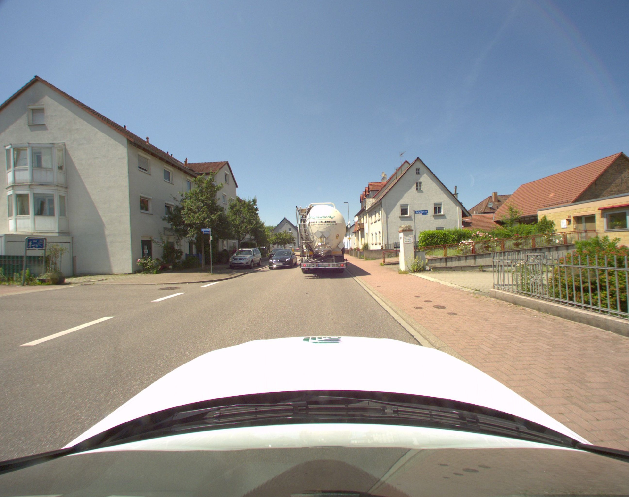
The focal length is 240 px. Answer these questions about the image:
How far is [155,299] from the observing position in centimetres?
763

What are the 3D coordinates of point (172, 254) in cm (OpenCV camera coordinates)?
(-1016, 52, 1637)

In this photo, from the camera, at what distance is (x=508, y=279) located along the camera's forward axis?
5632 millimetres

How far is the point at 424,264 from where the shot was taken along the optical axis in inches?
660

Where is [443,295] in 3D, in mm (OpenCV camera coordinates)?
(3496, 1334, 6576)

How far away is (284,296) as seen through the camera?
747cm

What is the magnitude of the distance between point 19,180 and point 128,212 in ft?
19.4

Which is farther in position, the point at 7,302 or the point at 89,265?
the point at 89,265

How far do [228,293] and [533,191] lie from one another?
39.8 metres

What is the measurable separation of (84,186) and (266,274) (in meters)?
12.4

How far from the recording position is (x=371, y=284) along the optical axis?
9462 mm

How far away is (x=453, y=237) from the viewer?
22.3 metres

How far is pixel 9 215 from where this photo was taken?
48.0 ft

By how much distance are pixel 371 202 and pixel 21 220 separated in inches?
1343

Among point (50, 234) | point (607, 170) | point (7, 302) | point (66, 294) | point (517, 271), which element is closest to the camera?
point (517, 271)

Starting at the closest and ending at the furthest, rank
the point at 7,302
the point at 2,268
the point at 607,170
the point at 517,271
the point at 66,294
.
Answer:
the point at 517,271 < the point at 7,302 < the point at 66,294 < the point at 2,268 < the point at 607,170

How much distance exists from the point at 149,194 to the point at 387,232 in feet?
75.4

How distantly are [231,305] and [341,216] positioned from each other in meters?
7.30

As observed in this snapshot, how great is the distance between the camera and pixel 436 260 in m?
16.7

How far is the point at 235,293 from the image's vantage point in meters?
8.36

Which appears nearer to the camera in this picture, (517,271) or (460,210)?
(517,271)

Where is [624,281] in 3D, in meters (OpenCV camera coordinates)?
(4.67, 0.51, 3.59)

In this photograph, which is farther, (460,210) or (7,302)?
(460,210)
